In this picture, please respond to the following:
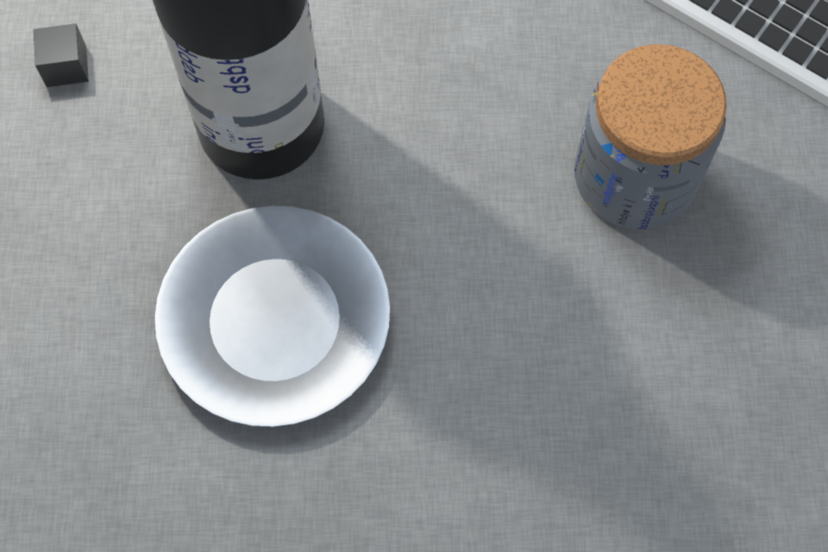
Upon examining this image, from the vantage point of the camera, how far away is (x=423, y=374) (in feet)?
2.713

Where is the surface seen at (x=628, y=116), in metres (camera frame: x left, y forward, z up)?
(-0.129, 0.775, 0.096)

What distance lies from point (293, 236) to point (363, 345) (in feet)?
0.294

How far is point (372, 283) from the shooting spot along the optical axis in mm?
834

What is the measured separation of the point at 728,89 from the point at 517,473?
31.4 centimetres

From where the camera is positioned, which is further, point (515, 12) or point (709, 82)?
point (515, 12)

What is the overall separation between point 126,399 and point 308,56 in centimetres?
24.6

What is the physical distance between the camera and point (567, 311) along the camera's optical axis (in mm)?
843

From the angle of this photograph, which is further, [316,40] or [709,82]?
[316,40]

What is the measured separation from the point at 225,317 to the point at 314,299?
0.059 metres

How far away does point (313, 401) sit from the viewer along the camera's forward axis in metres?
0.806

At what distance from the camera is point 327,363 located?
2.699ft

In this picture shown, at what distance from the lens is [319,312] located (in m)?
0.838

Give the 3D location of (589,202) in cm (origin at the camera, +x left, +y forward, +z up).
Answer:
(-11.7, 85.8, 4.9)

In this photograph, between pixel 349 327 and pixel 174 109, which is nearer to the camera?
pixel 349 327

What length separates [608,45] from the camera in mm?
917

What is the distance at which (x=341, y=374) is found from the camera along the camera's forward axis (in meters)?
0.814
